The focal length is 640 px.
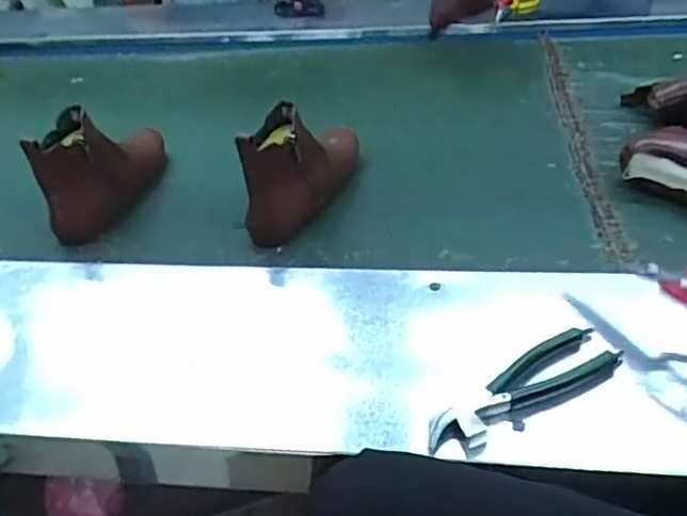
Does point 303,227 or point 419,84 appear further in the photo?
point 419,84

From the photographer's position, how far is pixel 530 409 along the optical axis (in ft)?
1.715

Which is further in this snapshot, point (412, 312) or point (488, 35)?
point (488, 35)

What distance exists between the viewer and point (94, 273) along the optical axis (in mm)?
715

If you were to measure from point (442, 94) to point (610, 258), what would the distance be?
0.479 metres

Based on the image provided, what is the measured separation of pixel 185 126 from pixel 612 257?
706 mm

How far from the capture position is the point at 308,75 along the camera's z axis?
115.5cm

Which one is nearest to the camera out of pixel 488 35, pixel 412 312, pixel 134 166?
pixel 412 312

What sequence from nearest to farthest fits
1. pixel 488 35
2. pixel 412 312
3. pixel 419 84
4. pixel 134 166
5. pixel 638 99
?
pixel 412 312
pixel 134 166
pixel 638 99
pixel 419 84
pixel 488 35

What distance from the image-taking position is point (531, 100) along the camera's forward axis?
42.12 inches

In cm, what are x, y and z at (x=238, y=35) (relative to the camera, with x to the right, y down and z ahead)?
(-21.9, -46.3, 132.2)

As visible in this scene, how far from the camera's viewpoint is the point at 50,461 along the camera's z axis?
0.552m

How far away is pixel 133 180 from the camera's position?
0.865m

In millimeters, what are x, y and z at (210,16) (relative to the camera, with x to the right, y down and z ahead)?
(-301, -548, 1442)

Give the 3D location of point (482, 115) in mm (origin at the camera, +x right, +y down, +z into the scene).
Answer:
(236, -241, 1075)

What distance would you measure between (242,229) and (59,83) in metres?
0.685

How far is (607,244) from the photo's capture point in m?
0.726

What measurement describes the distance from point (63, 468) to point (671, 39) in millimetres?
1189

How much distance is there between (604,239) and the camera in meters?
0.736

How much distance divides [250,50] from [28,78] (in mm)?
444

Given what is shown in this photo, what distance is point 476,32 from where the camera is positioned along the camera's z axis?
48.72 inches

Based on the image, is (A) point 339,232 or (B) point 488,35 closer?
(A) point 339,232

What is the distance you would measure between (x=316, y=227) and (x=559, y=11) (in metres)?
0.892
